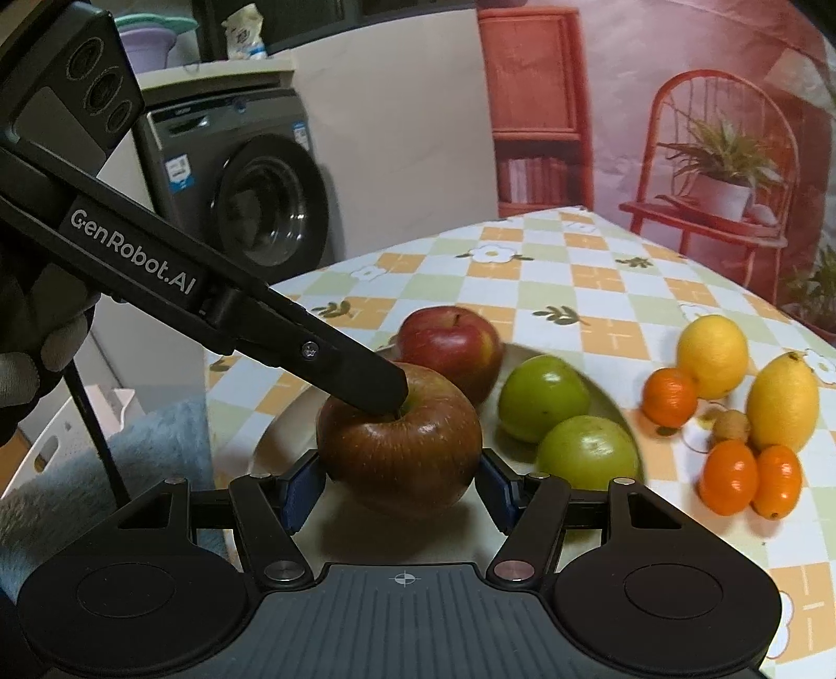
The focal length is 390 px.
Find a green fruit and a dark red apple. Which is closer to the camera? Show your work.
Green fruit: pixel (544, 392), depth: about 18.2 cm
Dark red apple: pixel (410, 465), depth: about 11.4 cm
Depths: 11.4 < 18.2
Closer to the camera: dark red apple
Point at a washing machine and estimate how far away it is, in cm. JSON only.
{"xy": [233, 175], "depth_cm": 82.3}
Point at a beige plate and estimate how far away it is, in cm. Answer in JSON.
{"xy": [340, 531], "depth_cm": 17.7}
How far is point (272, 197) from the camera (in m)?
1.097
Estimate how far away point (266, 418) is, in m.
0.256
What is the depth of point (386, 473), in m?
0.115
